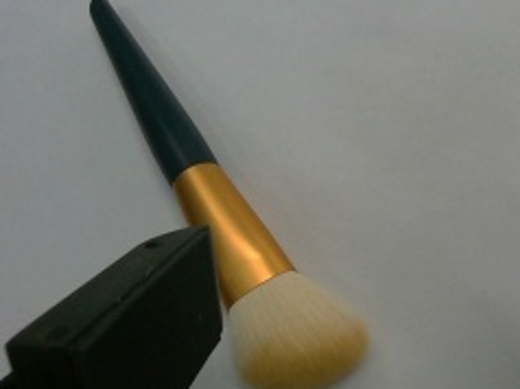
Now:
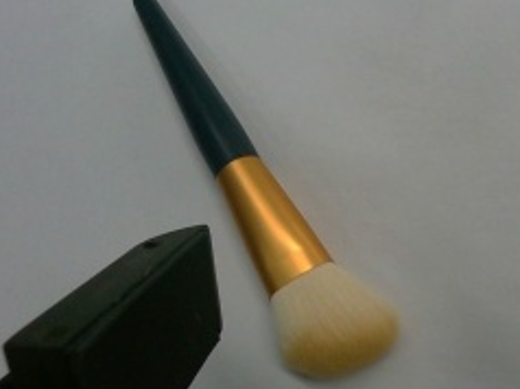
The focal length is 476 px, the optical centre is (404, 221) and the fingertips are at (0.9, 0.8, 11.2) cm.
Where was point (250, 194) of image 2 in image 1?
[207, 202]
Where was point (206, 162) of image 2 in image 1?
[161, 170]
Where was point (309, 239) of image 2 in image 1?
[270, 247]
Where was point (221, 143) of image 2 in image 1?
[178, 150]
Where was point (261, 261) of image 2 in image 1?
[218, 270]
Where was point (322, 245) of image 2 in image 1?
[284, 254]
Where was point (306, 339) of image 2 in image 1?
[264, 354]
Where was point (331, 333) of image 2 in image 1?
[291, 347]
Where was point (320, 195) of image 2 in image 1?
[284, 203]
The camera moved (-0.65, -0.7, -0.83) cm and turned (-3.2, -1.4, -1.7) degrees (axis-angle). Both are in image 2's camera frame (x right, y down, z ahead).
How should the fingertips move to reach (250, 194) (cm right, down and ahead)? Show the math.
Match in image 1: (207, 202)
Lens distortion: small
Corrected for the turn = (207, 202) rotated by (3.2, 1.4, 1.7) degrees = (221, 170)
Disparity in x = 221 - 250 = -29 px
Pixels from centre = 221 - 404 = -183 px
Depth = (focal length * move right - pixels from centre * move ahead) / disparity = (476 * (-0.65) - (-183) * (-0.83)) / (-29) = (-309.4 - 151.89) / (-29) = -461.29 / (-29) = 15.9 cm
Right of the camera = (x - centre x) * depth / focal length = (250 - 404) * 15.9 / 476 = -5.1 cm
Down from the camera = (y - centre y) * depth / focal length = (194 - 221) * 15.9 / 476 = -0.9 cm
Offset = (right, down, depth) - fingertips = (-5.1, -0.9, 15.9) - (0.9, 0.8, 11.2) = (-6.0, -1.7, 4.7) cm
Would the fingertips close on that exact spot? no
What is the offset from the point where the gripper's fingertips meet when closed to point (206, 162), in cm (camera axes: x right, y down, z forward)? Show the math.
Match in image 1: (161, 170)
Lens distortion: small
Corrected for the turn = (161, 170) rotated by (3.2, 1.4, 1.7) degrees = (176, 137)
Disparity in x = 176 - 206 = -30 px
Pixels from centre = 176 - 404 = -228 px
Depth = (focal length * move right - pixels from centre * move ahead) / disparity = (476 * (-0.65) - (-228) * (-0.83)) / (-30) = (-309.4 - 189.24) / (-30) = -498.64 / (-30) = 16.6 cm
Right of the camera = (x - centre x) * depth / focal length = (206 - 404) * 16.6 / 476 = -6.9 cm
Down from the camera = (y - centre y) * depth / focal length = (162 - 221) * 16.6 / 476 = -2.1 cm
Offset = (right, down, depth) - fingertips = (-6.9, -2.1, 16.6) - (0.9, 0.8, 11.2) = (-7.8, -2.9, 5.4) cm
Would the fingertips close on that exact spot? no
